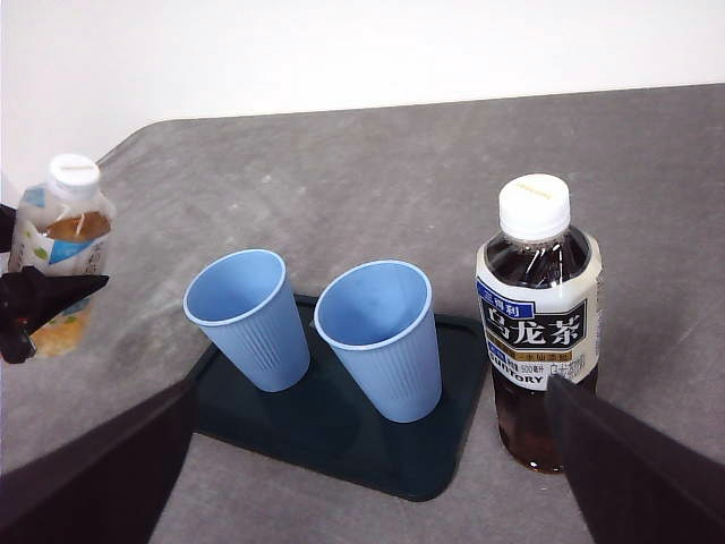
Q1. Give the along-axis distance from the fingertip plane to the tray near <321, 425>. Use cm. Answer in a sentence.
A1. For the fingertips to be even with the tray near <321, 425>, the arm must advance 22.3 cm.

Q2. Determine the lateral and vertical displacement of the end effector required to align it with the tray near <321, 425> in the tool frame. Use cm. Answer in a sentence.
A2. For the TCP to aim directly at the tray near <321, 425>, the required in-plane correction is 4.0 cm left and 18.5 cm down.

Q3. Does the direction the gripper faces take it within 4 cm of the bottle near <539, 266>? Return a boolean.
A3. False

